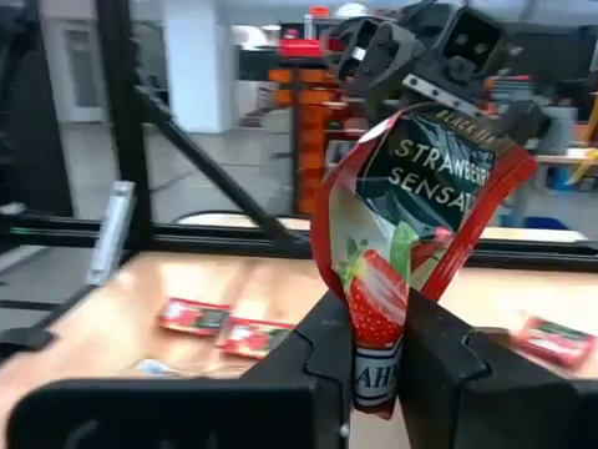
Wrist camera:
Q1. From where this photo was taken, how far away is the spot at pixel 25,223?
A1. 0.673 meters from the camera.

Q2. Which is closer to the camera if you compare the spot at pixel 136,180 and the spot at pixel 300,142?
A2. The spot at pixel 136,180, it seems.

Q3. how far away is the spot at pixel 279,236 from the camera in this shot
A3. 0.600 meters from the camera.

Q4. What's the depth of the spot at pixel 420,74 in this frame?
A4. Its depth is about 0.336 meters.

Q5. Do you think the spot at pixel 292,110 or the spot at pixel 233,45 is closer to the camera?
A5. That would be the spot at pixel 292,110.

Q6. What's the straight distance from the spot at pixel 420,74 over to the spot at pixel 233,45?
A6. It comes to 4.958 meters.

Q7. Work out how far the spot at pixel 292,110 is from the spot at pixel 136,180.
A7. Roughly 2.033 meters in a straight line.

